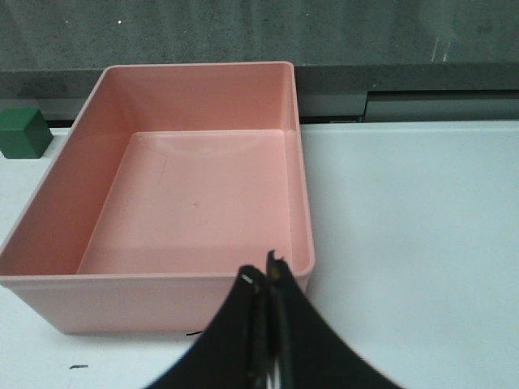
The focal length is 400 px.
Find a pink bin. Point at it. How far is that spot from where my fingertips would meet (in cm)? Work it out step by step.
Where the fingertips would meet: at (267, 294), depth ≈ 11.7 cm
Pink bin: at (169, 303), depth ≈ 31.9 cm
Ahead = object depth - fingertip depth = 31.9 - 11.7 = 20.2 cm
Right of the fingertips ≈ -7.2 cm
Down from the fingertips ≈ 6.2 cm
Distance = sqrt(ahead^2 + right^2 + down^2) = sqrt(20.2^2 + (-7.2)^2 + 6.2^2) = 22.3 cm
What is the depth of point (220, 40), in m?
0.586
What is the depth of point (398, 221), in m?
0.449
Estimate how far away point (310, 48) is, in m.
0.559
